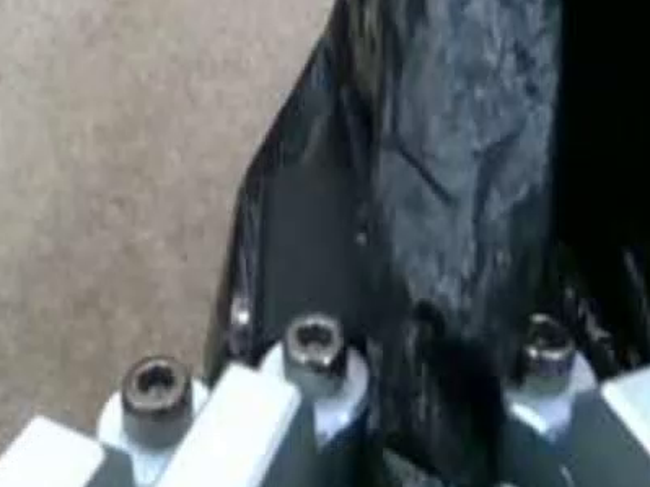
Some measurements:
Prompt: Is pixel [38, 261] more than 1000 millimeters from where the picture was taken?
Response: No

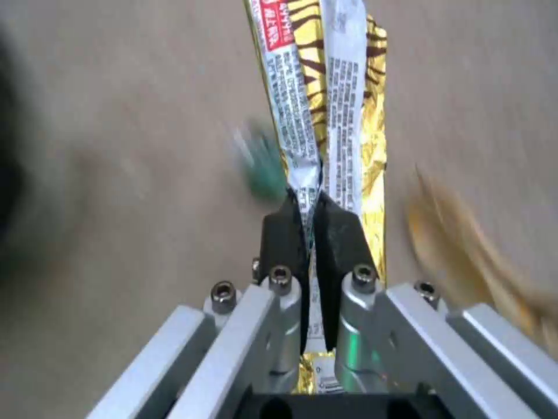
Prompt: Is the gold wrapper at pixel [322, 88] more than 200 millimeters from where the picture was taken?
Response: No

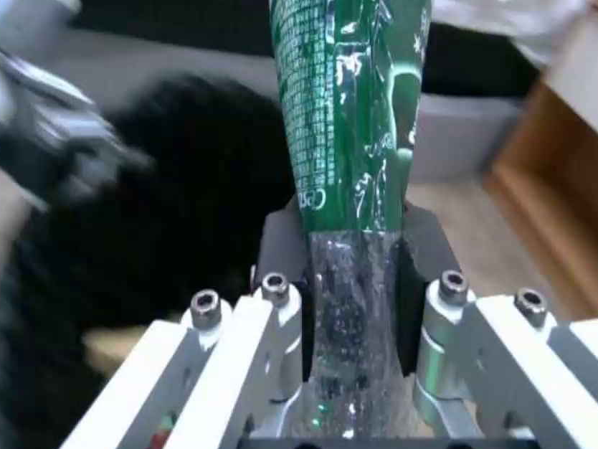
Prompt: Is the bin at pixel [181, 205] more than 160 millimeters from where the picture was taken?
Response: Yes

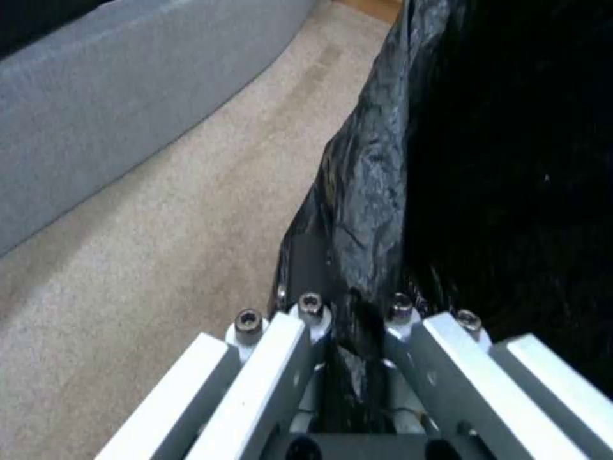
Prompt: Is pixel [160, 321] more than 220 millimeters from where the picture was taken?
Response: Yes

